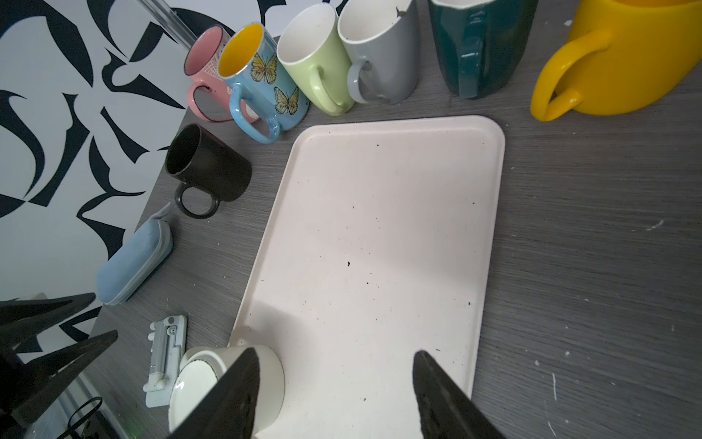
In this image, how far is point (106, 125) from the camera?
0.54 meters

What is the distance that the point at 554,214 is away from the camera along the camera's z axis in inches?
8.47

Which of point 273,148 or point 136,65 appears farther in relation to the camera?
point 136,65

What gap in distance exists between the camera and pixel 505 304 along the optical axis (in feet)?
0.69

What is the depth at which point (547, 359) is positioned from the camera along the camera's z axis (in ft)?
0.62

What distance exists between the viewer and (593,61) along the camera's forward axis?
0.18m

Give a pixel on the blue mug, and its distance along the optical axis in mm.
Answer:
[266,83], 332 mm

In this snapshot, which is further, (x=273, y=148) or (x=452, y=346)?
(x=273, y=148)

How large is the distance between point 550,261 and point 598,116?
13.4cm

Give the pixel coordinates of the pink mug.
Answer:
[205,64]

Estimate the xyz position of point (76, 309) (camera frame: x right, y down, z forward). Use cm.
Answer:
(-25.2, 8.0, 24.0)

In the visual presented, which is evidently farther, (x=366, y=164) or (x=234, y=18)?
(x=234, y=18)

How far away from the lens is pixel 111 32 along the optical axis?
0.53 meters

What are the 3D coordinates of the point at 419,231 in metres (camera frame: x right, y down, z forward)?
(0.089, 0.009, 0.261)

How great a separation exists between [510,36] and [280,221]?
0.31 metres

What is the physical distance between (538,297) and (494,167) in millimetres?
117

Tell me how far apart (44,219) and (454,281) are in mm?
729

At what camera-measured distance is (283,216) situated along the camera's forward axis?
356 mm

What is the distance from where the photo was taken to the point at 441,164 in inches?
10.71
